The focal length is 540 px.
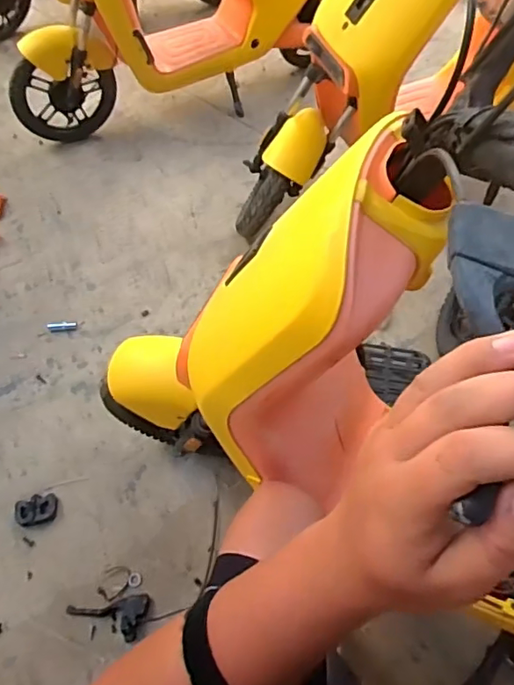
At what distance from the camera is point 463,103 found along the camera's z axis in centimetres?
39.1

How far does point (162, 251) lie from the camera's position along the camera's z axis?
64.95 inches

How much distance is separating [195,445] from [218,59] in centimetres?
160.0

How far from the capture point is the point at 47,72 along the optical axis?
5.899 feet

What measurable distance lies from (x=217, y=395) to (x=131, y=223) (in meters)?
1.253

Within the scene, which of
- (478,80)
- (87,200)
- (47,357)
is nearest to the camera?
(478,80)

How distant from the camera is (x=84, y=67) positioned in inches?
72.88

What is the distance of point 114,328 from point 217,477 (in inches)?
19.52

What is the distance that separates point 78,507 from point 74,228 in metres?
0.926

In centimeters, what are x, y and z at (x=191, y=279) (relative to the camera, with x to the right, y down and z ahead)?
(-19.1, -18.5, 157.0)

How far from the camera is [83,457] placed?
3.962ft

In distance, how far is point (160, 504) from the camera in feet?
3.896

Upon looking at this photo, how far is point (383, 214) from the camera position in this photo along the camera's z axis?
43.9cm

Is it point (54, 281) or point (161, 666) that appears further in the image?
point (54, 281)

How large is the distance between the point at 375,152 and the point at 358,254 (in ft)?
0.313

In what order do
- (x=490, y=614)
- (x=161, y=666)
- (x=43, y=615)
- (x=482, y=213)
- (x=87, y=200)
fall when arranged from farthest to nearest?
(x=87, y=200) > (x=43, y=615) > (x=490, y=614) > (x=161, y=666) > (x=482, y=213)

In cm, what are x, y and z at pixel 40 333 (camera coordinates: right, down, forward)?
(-57.6, -2.6, 142.2)

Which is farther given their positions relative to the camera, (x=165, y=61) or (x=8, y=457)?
(x=165, y=61)

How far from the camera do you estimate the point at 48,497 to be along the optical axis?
3.816 feet

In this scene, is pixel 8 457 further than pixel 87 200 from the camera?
No

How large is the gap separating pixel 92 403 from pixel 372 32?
42.78 inches

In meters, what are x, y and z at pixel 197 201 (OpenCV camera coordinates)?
(-0.205, -0.482, 1.815)

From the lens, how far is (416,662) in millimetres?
1035
